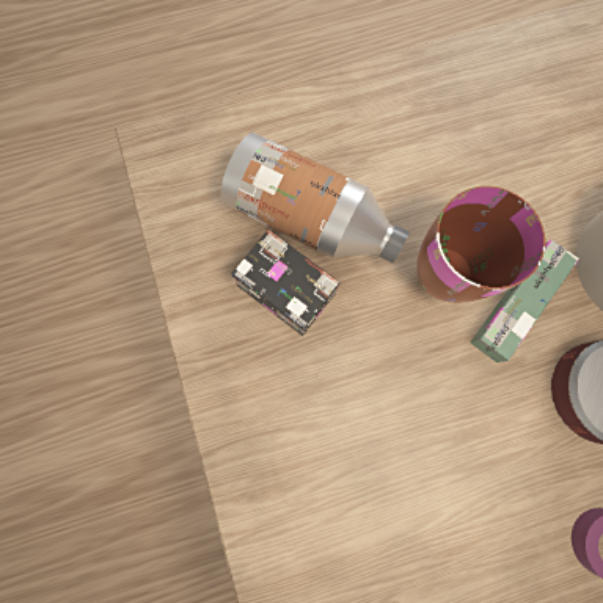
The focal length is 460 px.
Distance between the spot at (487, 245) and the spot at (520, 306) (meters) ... 0.058
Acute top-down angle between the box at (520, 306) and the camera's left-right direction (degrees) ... 52
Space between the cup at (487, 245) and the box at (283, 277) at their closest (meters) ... 0.064
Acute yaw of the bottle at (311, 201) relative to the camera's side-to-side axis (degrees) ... 27
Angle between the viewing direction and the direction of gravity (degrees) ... 12
